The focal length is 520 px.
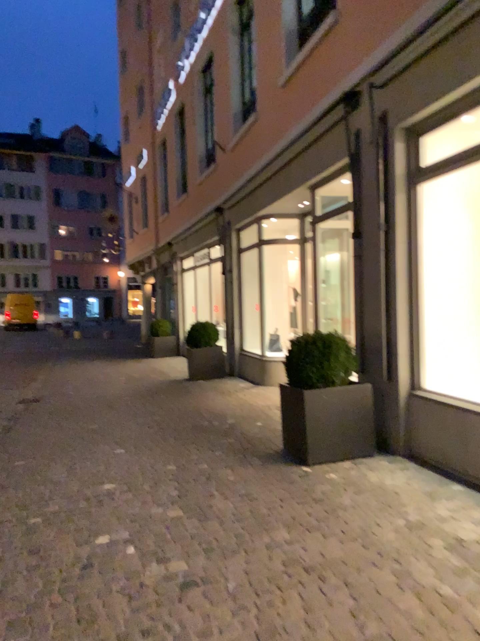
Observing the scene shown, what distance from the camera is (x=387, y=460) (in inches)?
161

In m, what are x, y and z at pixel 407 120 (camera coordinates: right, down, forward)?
(1.28, -1.47, 3.98)

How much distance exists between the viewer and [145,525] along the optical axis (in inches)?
124

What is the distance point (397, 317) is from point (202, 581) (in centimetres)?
258

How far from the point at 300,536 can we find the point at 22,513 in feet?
6.15

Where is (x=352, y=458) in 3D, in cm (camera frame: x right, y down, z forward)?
(91, 116, 422)

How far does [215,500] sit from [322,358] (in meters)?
1.46

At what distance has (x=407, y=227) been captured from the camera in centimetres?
418

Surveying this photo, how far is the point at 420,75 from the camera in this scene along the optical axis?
3.85 meters

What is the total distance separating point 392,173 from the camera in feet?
13.9

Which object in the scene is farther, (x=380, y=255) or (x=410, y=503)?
(x=380, y=255)

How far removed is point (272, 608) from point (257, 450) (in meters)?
2.36

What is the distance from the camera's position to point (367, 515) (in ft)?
10.0

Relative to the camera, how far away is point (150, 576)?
8.36 feet

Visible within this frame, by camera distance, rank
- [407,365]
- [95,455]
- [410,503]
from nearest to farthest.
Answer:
[410,503] < [407,365] < [95,455]

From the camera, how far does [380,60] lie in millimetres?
4078

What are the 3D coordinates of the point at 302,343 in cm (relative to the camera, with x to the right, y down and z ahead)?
(54, 25, 442)

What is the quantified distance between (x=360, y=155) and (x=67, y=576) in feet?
12.9

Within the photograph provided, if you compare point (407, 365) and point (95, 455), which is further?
point (95, 455)

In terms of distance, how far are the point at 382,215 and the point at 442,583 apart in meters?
2.94

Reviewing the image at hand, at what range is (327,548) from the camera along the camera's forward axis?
2699 mm

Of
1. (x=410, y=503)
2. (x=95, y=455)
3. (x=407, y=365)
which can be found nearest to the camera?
(x=410, y=503)
